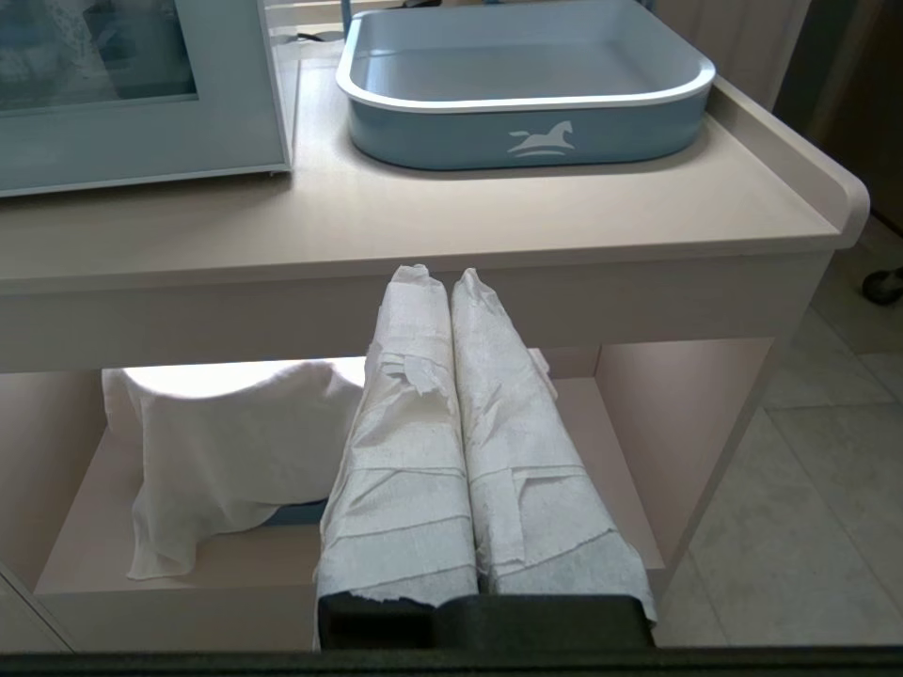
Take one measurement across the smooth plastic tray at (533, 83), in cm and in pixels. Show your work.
Real size ≈ 31.9 cm
Edges: (345, 92), (714, 75)
Size in pixels = √((714 - 345)² + (92 - 75)²) = 369 px
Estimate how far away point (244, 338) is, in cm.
49.1
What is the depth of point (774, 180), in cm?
49.6
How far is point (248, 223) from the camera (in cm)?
48.3
